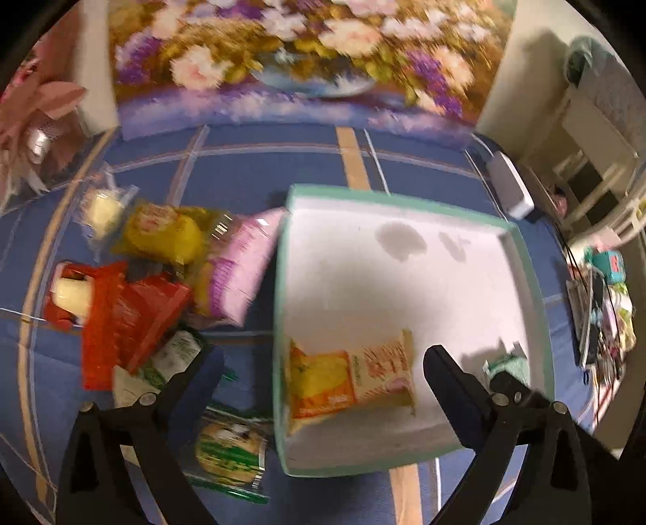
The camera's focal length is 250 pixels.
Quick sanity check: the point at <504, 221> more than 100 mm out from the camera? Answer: Yes
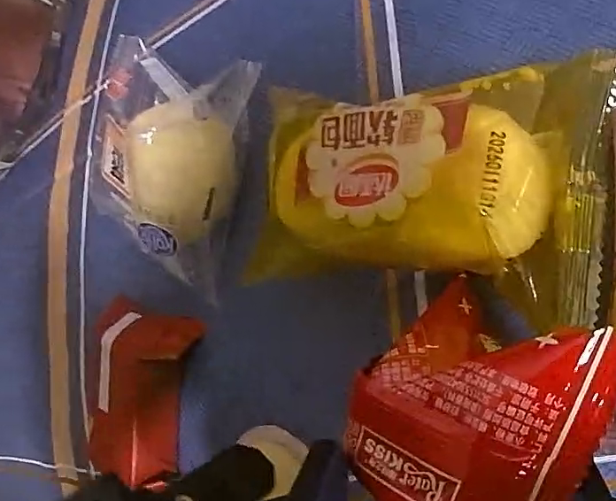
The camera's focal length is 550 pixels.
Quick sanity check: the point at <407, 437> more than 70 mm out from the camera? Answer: Yes
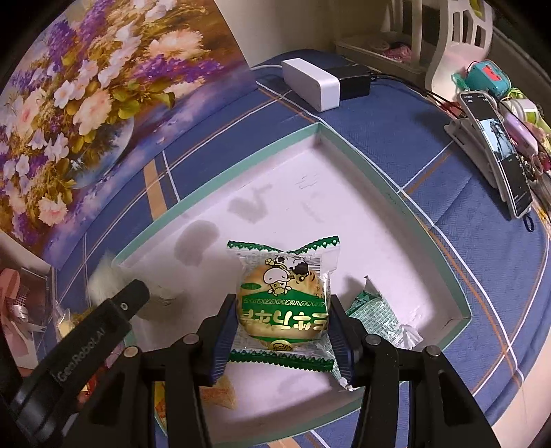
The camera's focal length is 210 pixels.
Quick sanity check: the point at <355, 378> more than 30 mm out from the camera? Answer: Yes
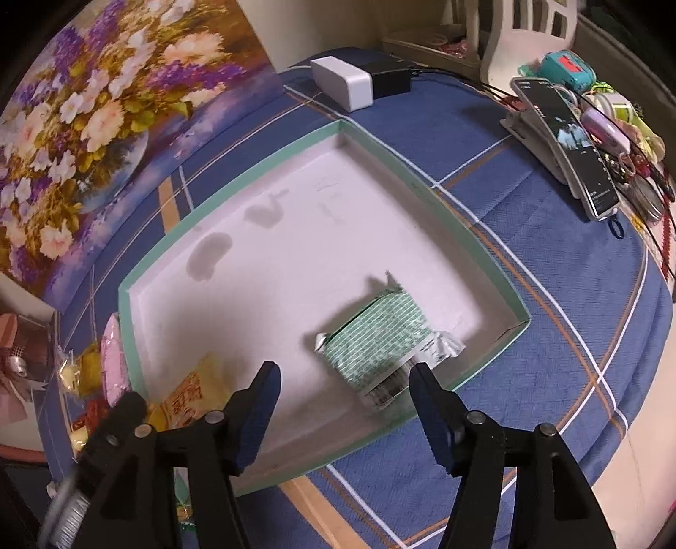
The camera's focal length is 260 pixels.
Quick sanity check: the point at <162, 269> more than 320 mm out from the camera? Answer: No
